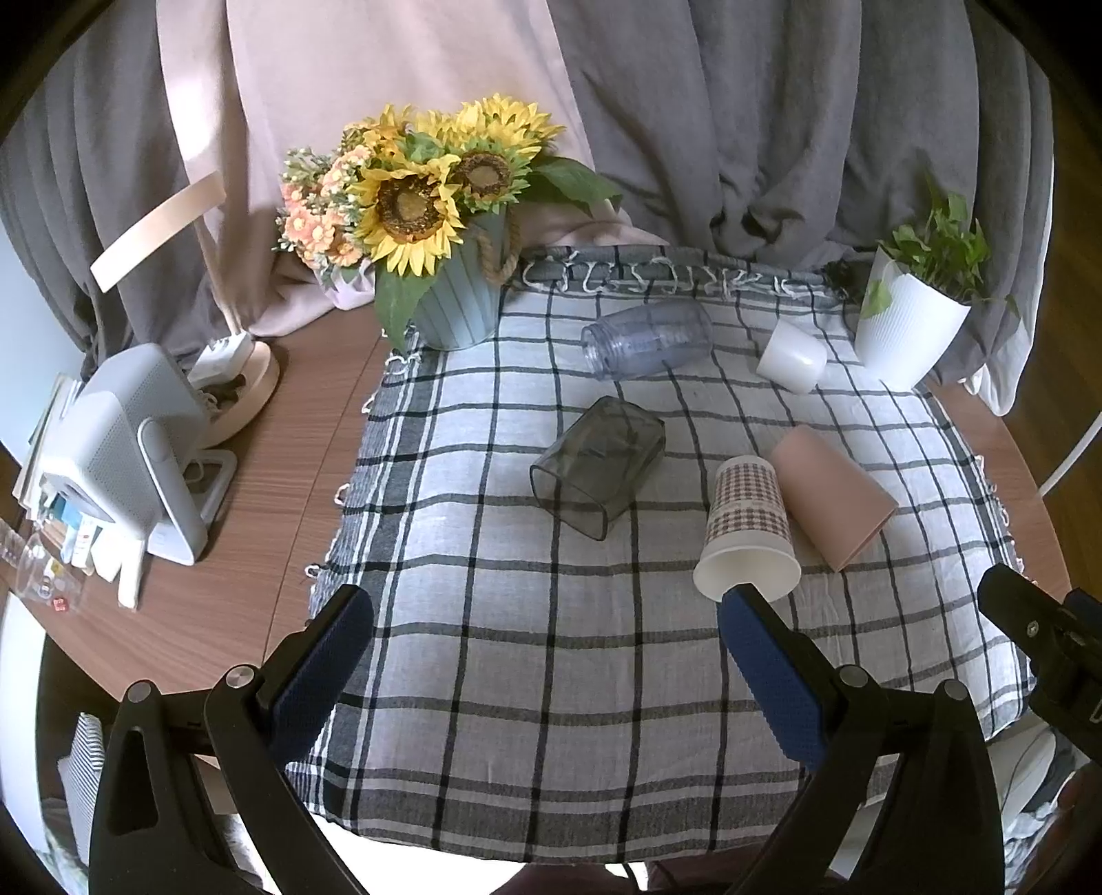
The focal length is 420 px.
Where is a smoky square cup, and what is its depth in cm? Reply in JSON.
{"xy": [597, 464], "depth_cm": 30.6}
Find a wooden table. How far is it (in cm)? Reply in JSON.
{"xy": [276, 482], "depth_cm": 37.2}
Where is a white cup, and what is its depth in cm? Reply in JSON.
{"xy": [791, 356], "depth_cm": 36.2}
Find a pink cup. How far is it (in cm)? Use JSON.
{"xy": [833, 496], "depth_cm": 25.7}
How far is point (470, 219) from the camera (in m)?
0.322
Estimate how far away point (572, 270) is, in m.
0.514
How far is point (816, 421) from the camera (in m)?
0.373
